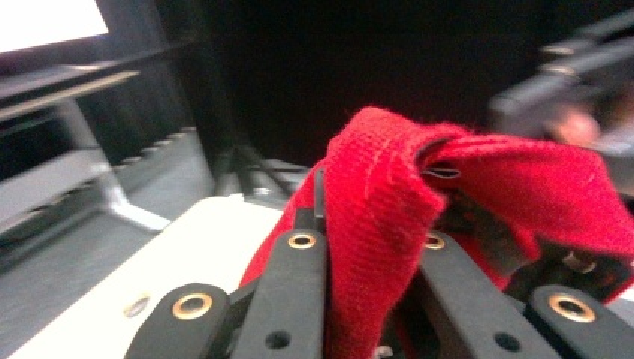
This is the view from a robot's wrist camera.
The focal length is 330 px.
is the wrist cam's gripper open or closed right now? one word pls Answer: Closed
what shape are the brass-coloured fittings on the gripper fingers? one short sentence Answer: They're round, like small rings.
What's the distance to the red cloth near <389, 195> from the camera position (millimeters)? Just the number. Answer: 62
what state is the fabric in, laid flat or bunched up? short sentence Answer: It's bunched up and draped over the gripper fingers.
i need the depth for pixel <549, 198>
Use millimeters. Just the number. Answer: 90
